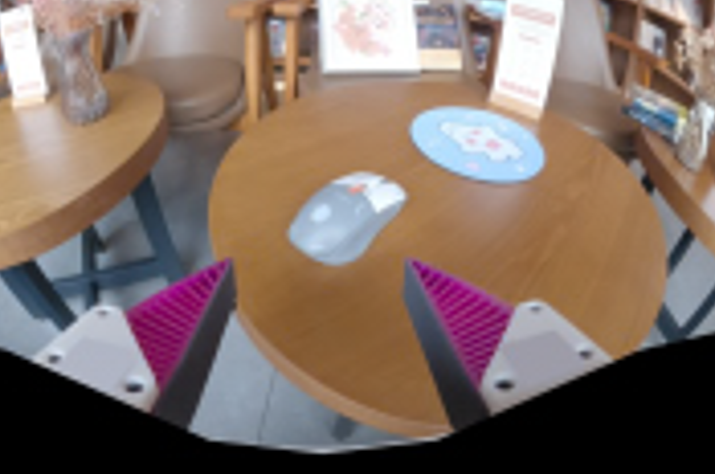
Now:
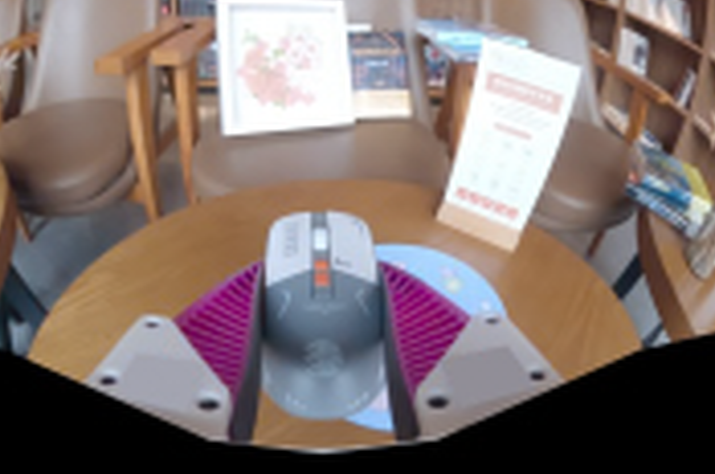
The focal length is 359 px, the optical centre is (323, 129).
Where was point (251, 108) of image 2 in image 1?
[344, 54]
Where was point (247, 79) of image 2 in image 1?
[340, 33]
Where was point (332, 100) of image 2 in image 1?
[404, 53]
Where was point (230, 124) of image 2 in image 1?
[330, 64]
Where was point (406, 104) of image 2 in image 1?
[458, 60]
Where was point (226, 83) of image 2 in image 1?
[327, 34]
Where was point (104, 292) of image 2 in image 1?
[280, 125]
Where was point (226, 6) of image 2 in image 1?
out of view
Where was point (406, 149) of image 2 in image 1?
[460, 87]
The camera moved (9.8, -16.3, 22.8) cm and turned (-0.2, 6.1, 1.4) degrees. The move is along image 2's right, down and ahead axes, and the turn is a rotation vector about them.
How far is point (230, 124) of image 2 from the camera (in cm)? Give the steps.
Same point in image 1: (330, 64)
Lens distortion: small
Corrected for the turn = (330, 64) rotated by (0.2, -6.1, -1.4) degrees = (290, 63)
Shift in y = 63 - 124 = -61 px
Pixels from centre = 63 - 129 = -66 px
Depth = (focal length * move down - pixels from centre * move ahead) / shift = (359 * (-16.3) - (-66) * 22.8) / (-61) = (-5851.7 - (-1504.8)) / (-61) = -4346.9 / (-61) = 71.3 cm
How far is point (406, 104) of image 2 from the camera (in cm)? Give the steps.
Same point in image 1: (458, 60)
Lens distortion: too large to triangulate
Estimated depth: about 83.5 cm
